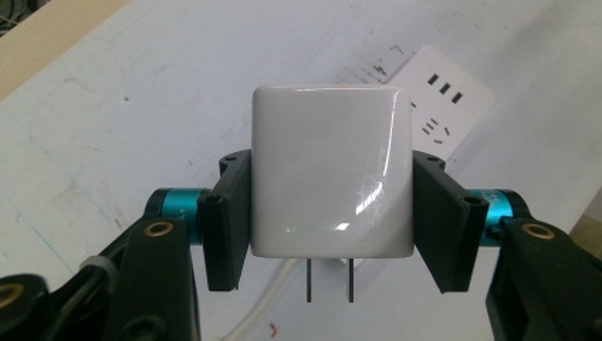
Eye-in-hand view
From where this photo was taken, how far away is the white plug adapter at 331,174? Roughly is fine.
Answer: 4 inches or so.
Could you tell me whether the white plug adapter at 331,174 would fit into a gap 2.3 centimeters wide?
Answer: no
